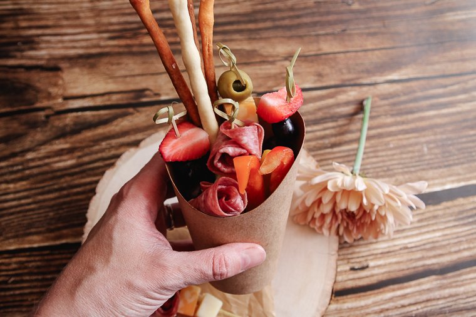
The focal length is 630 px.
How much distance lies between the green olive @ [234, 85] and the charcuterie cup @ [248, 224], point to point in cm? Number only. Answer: 8.8
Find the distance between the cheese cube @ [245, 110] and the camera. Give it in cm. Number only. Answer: 40.4
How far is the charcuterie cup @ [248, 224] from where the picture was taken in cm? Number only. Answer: 40.3
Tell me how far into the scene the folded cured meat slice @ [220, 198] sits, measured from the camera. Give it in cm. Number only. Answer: 38.4
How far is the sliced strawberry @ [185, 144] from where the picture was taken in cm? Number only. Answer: 39.2
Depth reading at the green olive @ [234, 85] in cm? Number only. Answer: 39.4
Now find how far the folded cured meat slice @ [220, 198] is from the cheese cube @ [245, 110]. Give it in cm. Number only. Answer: 6.0
